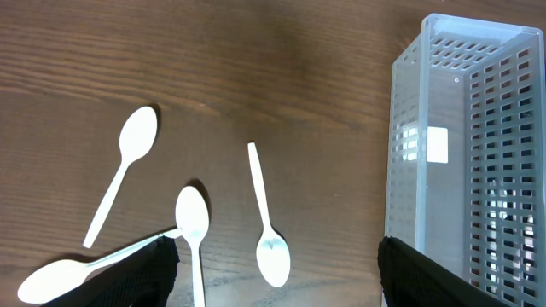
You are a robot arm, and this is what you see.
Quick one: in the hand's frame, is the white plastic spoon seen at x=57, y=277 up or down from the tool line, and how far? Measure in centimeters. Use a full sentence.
For the arm to point straight at the white plastic spoon seen at x=57, y=277, its up/down shift in gripper coordinates is 17.7 cm down.

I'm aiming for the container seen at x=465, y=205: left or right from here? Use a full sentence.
Horizontally, the container seen at x=465, y=205 is offset from the gripper to the right.

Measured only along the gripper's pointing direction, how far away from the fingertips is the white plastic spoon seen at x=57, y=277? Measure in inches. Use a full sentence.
Depth-wise, along the approach, the white plastic spoon seen at x=57, y=277 lies in front of the fingers by 5.3 in.

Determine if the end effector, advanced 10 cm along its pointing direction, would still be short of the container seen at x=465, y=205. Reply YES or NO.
YES

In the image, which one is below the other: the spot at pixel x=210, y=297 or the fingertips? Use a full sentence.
The spot at pixel x=210, y=297 appears below the fingertips in the image.

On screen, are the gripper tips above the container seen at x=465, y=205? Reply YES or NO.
NO.

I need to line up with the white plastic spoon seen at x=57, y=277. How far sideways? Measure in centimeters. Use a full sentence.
I need to move sideways to line up with the white plastic spoon seen at x=57, y=277, and the move is 23.4 cm to the left.

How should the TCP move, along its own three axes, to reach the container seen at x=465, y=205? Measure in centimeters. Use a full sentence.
Measured from the fingertips in gripper coordinates, the container seen at x=465, y=205 lies 24.0 cm to the right, 13.8 cm down and 21.2 cm forward.

